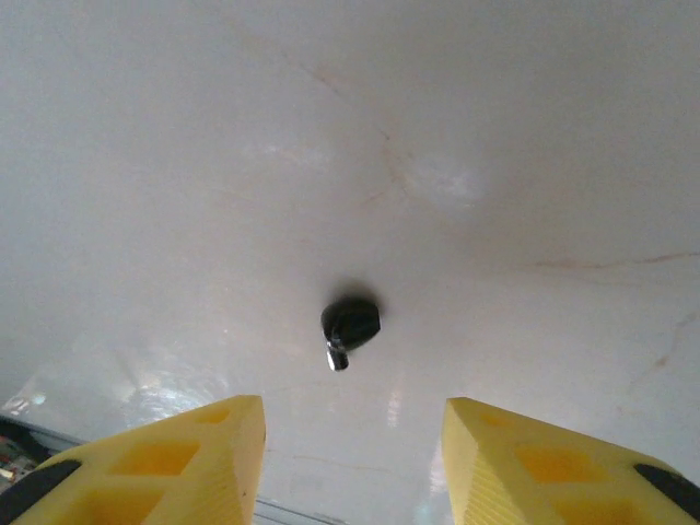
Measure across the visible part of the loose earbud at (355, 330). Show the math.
True size: about 1.6 cm
Edge pixels: (324, 336), (380, 326)
Size in pixels = sqrt((380 - 324)^2 + (336 - 326)^2) = 57 px
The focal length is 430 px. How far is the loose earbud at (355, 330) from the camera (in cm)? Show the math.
Depth = focal length * true size / size in pixels = 430 * 1.6 / 57 = 12.1 cm
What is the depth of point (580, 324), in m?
0.106
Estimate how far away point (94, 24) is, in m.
0.087
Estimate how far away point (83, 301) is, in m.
0.163
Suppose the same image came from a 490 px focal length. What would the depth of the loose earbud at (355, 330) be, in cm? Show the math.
Depth = focal length * true size / size in pixels = 490 * 1.6 / 57 = 13.8 cm
